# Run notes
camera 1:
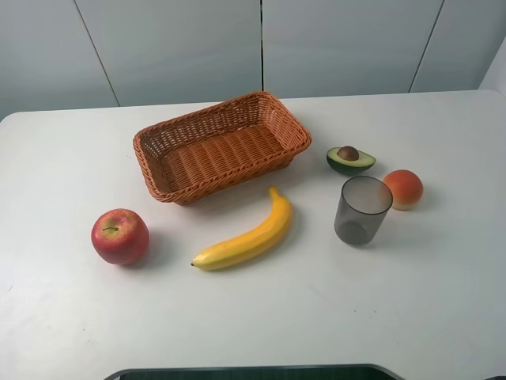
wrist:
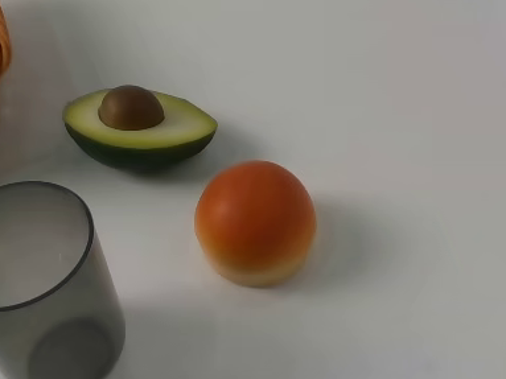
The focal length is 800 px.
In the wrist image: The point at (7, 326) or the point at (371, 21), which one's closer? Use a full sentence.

Between the point at (371, 21) and the point at (7, 326), the lens is nearest to the point at (7, 326).

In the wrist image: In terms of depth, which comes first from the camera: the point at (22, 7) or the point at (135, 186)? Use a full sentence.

Checking the point at (22, 7) against the point at (135, 186), the one with less depth is the point at (135, 186).

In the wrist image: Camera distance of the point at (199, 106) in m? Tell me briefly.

The point at (199, 106) is at a depth of 0.543 m.

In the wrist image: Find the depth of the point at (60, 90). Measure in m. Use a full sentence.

From the lens, the point at (60, 90) is about 0.562 m away.

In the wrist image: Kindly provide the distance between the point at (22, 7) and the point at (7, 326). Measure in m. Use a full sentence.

The point at (22, 7) and the point at (7, 326) sit about 0.356 m from each other.

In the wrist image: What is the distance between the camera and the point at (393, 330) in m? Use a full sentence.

The distance between the lens and the point at (393, 330) is 0.421 m.

